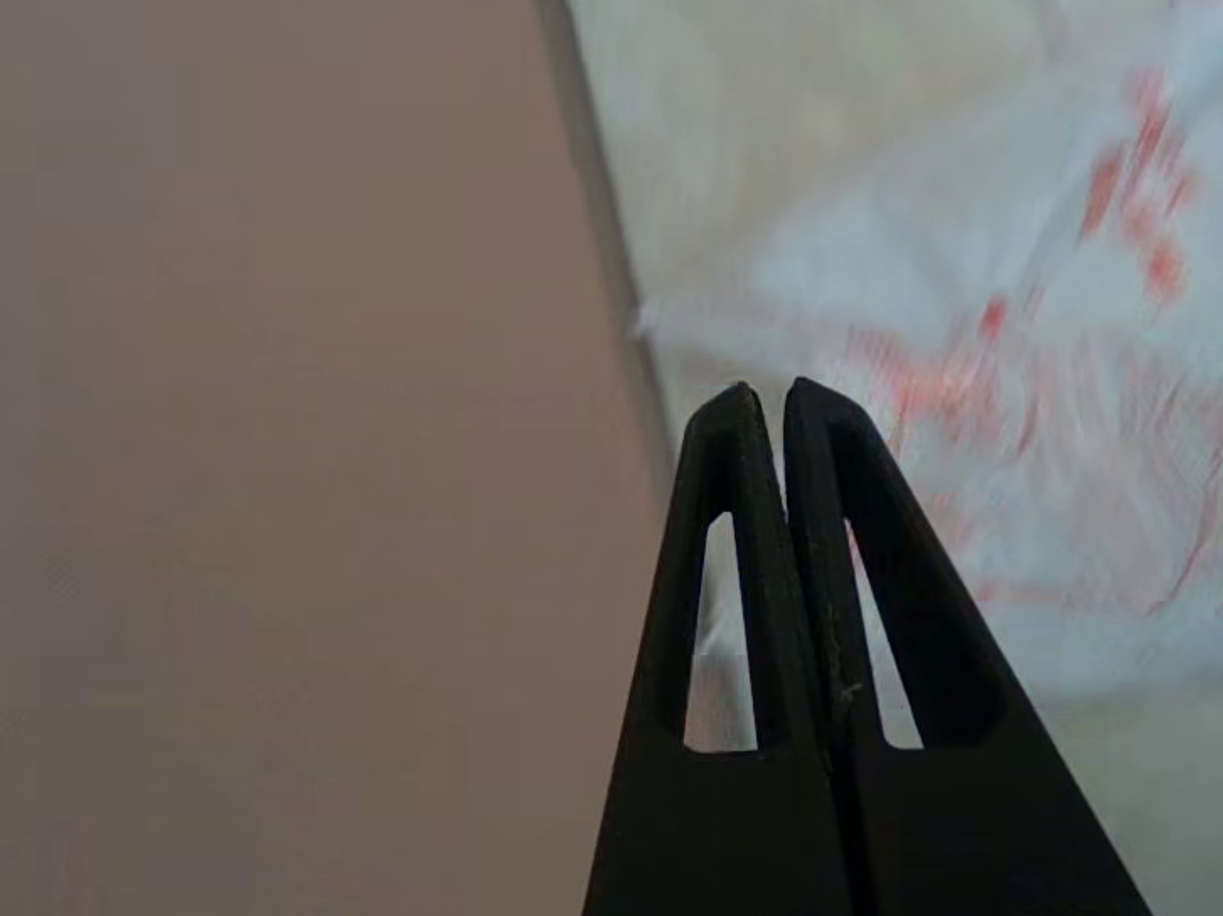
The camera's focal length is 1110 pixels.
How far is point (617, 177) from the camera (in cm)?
78.9
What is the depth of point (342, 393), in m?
0.410
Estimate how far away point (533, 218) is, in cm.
63.4
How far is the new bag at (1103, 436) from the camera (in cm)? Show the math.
Physical size ~ 33.5 cm
Endpoints: (958, 117), (1211, 672)
Size in the image = sqrt((1211 - 958)**2 + (672 - 117)**2) = 610 px
Distance from the camera = focal length * physical size / size in the image = 1110 * 33.5 / 610 = 61.0 cm
